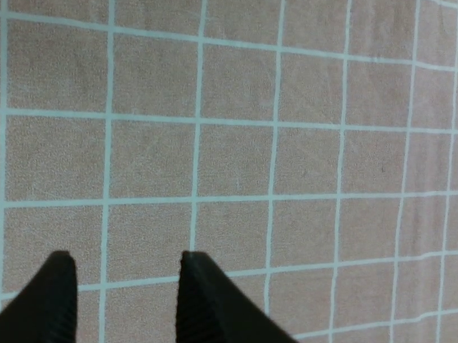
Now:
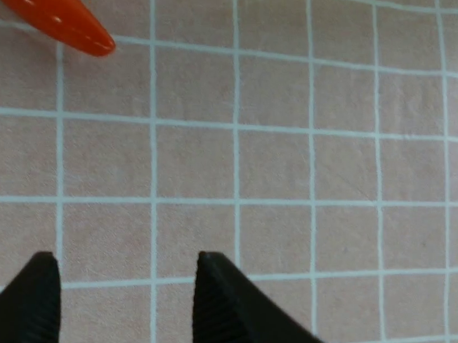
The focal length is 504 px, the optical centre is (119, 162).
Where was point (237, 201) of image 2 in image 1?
[198, 121]
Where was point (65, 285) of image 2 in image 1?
[12, 204]
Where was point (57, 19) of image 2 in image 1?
out of view
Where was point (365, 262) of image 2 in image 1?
[324, 188]
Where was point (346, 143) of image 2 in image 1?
[314, 64]
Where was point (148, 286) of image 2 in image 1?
[102, 207]
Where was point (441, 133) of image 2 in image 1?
[409, 58]
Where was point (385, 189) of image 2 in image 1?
[349, 114]
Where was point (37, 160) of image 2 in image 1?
out of view
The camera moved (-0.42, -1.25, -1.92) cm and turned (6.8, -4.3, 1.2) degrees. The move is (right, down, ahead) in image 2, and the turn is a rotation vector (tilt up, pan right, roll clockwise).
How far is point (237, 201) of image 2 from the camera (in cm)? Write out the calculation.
Match in image 1: (198, 121)
Lens distortion: small
With the camera's turn undone = (198, 121) rotated by (-6.8, 4.3, -1.2) degrees = (237, 179)
Parallax in y = 179 - 201 = -22 px
Pixels from centre = 179 - 162 = 17 px
Depth = (focal length * move down - pixels from centre * move ahead) / parallax = (504 * (-1.25) - 17 * (-1.92)) / (-22) = (-630 - (-32.64)) / (-22) = -597.36 / (-22) = 27.2 cm
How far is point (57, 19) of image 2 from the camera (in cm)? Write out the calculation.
Match in image 1: out of view, so can't triangulate
Depth by eye ~ 22.4 cm
